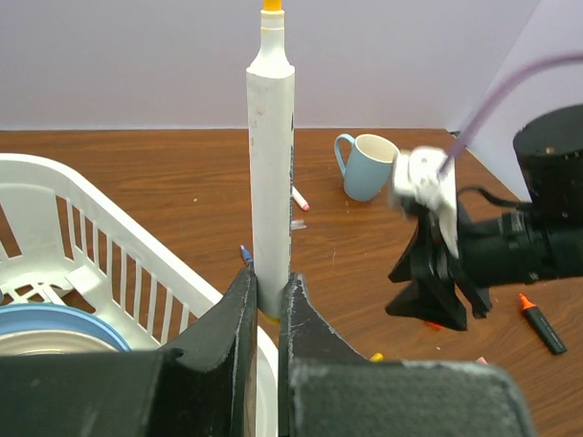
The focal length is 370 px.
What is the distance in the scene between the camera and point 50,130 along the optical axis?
2.128 ft

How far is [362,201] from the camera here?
27.44 inches

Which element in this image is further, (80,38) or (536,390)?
(80,38)

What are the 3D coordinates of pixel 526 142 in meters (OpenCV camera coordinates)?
(0.152, -0.049, 0.239)

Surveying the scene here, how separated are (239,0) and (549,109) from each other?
27.73 inches

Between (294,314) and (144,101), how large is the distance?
0.677 metres

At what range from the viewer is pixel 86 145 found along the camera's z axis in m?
0.641

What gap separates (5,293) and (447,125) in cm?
101.6

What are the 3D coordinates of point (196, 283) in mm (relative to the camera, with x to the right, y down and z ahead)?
(-79, 54, 311)

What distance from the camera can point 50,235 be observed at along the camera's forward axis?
0.418 meters

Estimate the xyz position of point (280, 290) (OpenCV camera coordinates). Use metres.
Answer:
(-0.004, 0.025, 0.131)

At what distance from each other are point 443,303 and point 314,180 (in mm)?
434

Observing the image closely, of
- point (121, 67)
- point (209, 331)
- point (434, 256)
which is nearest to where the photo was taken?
point (209, 331)

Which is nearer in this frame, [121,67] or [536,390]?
[536,390]

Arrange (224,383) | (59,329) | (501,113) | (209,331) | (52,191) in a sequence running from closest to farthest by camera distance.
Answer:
(224,383) → (209,331) → (59,329) → (52,191) → (501,113)

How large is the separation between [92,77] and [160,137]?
145 millimetres

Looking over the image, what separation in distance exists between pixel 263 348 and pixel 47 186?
281 millimetres

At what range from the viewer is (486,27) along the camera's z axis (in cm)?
81.7

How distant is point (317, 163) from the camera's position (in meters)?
0.753

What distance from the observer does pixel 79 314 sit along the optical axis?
13.89 inches

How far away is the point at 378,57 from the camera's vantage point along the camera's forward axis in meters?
0.780

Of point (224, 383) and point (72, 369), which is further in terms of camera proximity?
point (224, 383)

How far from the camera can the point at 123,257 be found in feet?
1.182
